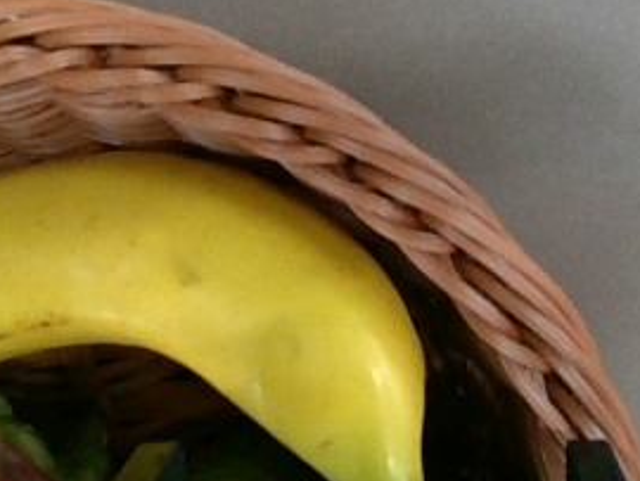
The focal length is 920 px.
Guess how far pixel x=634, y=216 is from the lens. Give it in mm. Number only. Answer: 216
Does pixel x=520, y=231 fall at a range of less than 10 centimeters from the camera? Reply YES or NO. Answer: NO
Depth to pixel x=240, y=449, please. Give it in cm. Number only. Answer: 19.0
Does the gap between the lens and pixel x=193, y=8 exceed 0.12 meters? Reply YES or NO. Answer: YES
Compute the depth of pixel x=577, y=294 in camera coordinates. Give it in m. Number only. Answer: 0.224
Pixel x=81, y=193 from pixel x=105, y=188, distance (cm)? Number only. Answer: 0.5
